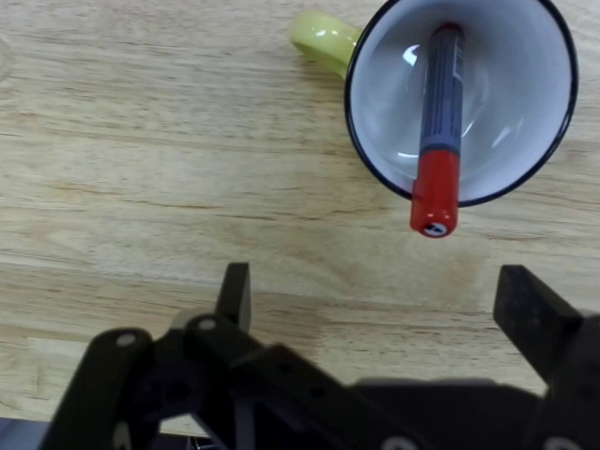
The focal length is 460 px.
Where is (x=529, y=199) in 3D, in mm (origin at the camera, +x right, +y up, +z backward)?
(143, 16, -291)

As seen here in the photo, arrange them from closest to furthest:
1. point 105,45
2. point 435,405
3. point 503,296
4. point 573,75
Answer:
point 435,405
point 503,296
point 573,75
point 105,45

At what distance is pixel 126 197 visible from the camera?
0.978ft

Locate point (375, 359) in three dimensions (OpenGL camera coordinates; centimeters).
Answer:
(5.3, -9.5, -32.3)

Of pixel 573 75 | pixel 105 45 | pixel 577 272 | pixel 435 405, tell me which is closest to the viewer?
pixel 435 405

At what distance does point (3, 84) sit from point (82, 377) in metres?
0.263

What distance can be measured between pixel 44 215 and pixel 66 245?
24 millimetres

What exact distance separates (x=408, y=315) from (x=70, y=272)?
0.234 meters

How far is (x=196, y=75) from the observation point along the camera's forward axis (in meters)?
0.278

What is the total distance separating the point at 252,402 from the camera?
0.301ft

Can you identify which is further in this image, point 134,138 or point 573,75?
point 134,138

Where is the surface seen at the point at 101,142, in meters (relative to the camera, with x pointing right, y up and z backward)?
(-0.126, 0.052, -0.289)

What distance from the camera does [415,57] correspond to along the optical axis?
0.859 feet

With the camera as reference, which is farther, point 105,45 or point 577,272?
point 577,272

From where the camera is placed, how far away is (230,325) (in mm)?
115

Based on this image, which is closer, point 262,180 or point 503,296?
point 503,296

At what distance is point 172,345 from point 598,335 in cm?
10.3

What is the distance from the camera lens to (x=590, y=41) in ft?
0.876

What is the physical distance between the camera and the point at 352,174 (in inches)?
11.42

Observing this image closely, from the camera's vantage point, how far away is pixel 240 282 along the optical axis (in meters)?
0.139

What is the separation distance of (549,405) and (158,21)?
275mm

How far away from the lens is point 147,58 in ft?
0.905

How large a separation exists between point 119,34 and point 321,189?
15.4cm
